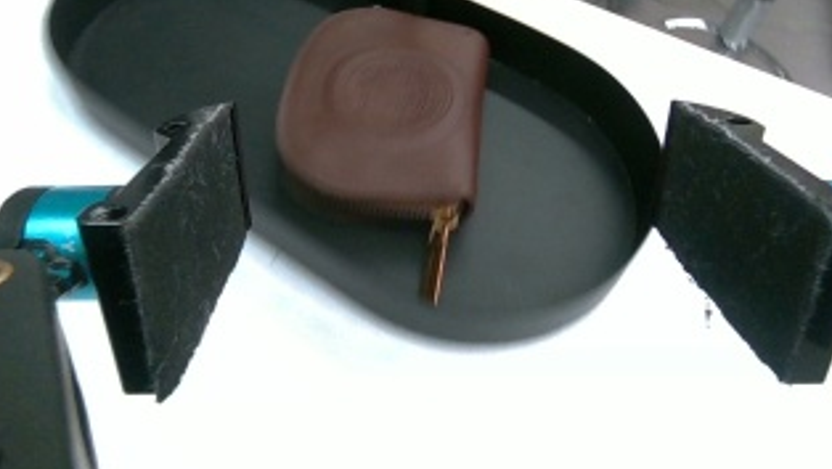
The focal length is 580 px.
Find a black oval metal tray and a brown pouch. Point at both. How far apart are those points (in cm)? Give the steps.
Black oval metal tray: at (189, 9), depth ≈ 31.5 cm
Brown pouch: at (380, 112), depth ≈ 23.6 cm
Offset across the image ≈ 12.6 cm
Depth offset = 31.5 - 23.6 = 7.9 cm
Straight-line distance = √(offset across the image² + depth offset²) = √(12.6² + 7.9²) = 14.9 cm
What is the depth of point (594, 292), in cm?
19.0
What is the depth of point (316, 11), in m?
0.320
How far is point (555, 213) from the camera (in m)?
0.246
